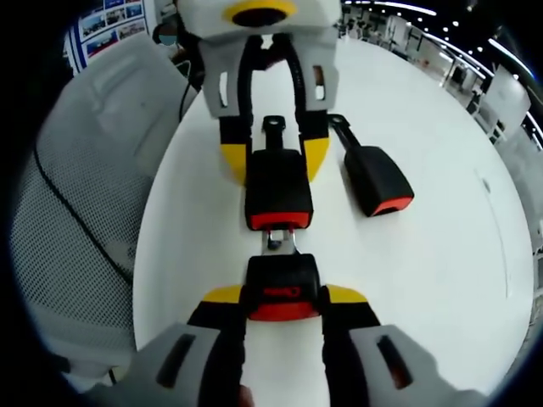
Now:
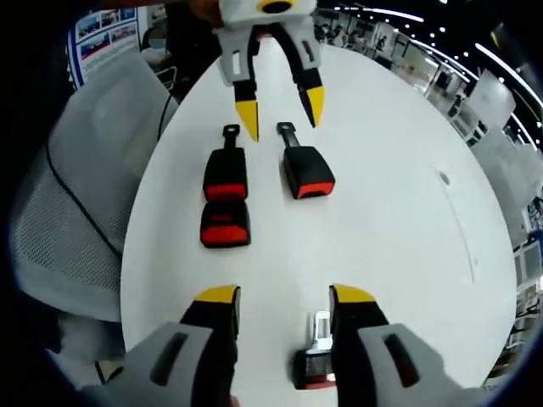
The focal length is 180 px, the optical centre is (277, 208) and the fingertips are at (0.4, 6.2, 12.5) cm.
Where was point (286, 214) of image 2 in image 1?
[358, 235]
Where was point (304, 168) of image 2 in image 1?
[380, 179]
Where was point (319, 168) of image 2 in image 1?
[397, 179]
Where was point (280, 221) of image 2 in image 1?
[353, 246]
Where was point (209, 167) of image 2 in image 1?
[252, 180]
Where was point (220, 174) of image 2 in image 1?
[269, 195]
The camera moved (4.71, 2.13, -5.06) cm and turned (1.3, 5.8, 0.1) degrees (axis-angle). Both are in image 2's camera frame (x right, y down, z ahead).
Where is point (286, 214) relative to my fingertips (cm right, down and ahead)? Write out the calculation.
Match in image 1: (358, 235)
Lens distortion: too large to triangulate
Depth ≈ 20.3 cm
Right of the camera = (x - centre x) * depth / focal length = (286 - 277) * 20.3 / 180 = 1.0 cm
Down from the camera = (y - centre y) * depth / focal length = (214 - 208) * 20.3 / 180 = 0.7 cm
Offset = (right, down, depth) - fingertips = (1.0, 0.7, 20.3) - (0.4, 6.2, 12.5) = (0.6, -5.5, 7.8) cm
Would the fingertips close on that exact spot? no
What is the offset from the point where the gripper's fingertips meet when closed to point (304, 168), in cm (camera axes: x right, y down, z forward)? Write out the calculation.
Match in image 1: (380, 179)
Lens distortion: too large to triangulate
Depth ≈ 20.2 cm
Right of the camera = (x - centre x) * depth / focal length = (304 - 277) * 20.2 / 180 = 3.0 cm
Down from the camera = (y - centre y) * depth / focal length = (168 - 208) * 20.2 / 180 = -4.5 cm
Offset = (right, down, depth) - fingertips = (3.0, -4.5, 20.2) - (0.4, 6.2, 12.5) = (2.6, -10.7, 7.7) cm
Would the fingertips close on that exact spot? no
